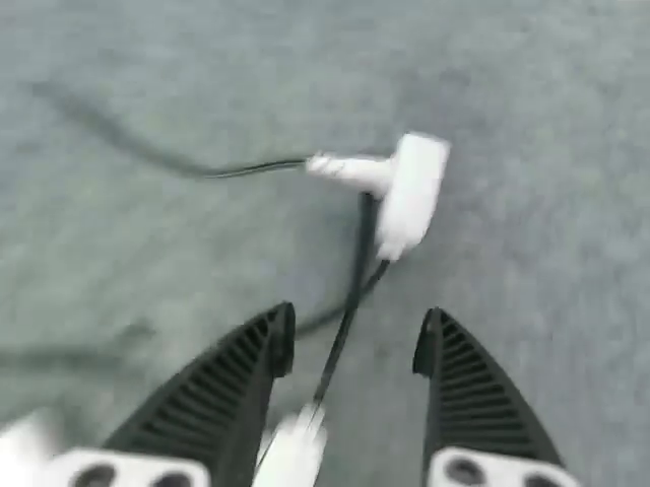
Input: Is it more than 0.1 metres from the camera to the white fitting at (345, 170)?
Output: yes
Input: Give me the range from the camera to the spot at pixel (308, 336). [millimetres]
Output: approximately 211 millimetres
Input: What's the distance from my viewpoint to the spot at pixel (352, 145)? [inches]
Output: approximately 9.4 inches
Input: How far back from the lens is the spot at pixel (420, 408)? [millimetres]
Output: approximately 212 millimetres
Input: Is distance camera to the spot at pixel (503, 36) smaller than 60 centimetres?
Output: yes
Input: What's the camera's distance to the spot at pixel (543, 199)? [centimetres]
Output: approximately 24.9 centimetres
